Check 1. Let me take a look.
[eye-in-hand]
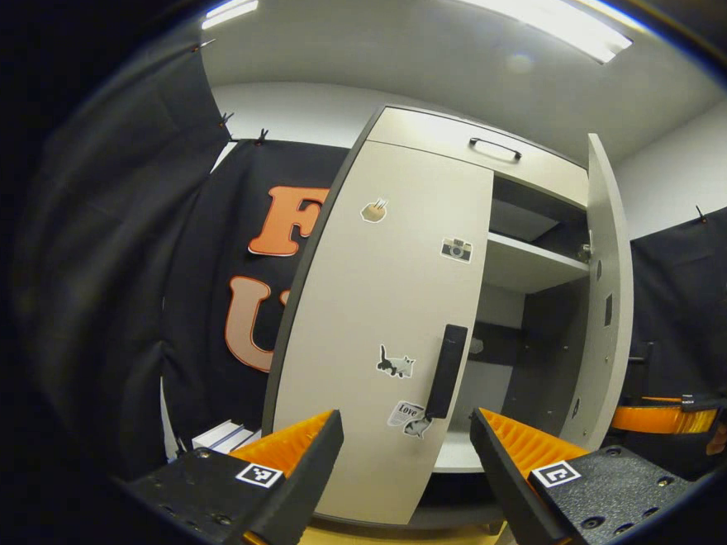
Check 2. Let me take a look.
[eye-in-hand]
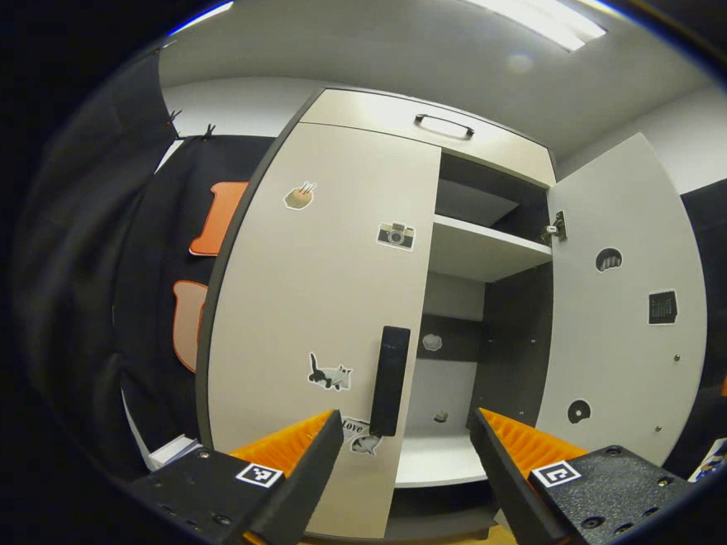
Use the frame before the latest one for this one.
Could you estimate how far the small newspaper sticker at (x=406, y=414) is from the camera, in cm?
32.7 centimetres.
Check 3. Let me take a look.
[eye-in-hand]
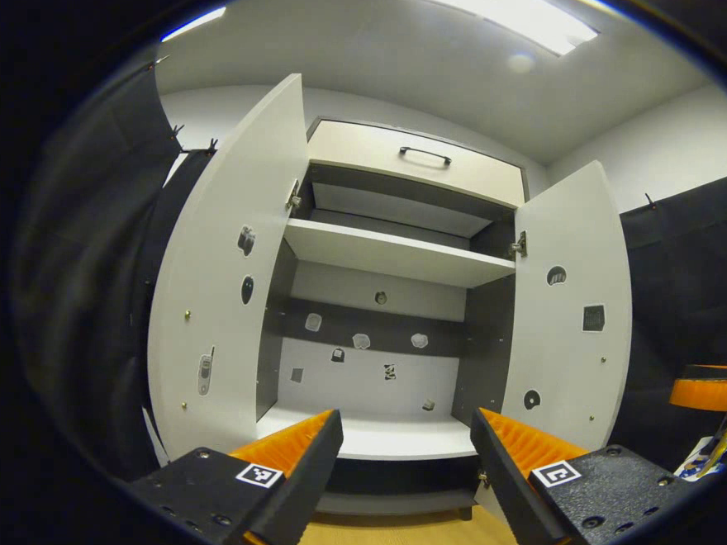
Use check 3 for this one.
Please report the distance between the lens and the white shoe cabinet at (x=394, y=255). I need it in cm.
54.9 centimetres.
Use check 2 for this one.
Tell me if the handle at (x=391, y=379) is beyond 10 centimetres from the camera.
Yes.
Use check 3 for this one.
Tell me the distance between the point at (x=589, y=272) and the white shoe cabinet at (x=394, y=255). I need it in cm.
37.5 centimetres.
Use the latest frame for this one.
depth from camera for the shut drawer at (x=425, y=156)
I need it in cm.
53.1 centimetres.
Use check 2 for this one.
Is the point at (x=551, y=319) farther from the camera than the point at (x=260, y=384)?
Yes.
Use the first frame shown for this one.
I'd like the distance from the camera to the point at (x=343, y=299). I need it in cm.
37.4 centimetres.
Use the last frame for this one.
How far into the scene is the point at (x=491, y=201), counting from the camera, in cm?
52.5 centimetres.
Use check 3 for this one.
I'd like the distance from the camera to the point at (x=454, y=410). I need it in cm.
67.6 centimetres.
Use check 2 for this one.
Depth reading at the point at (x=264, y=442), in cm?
9.4 centimetres.
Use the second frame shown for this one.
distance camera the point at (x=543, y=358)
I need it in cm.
35.5 centimetres.
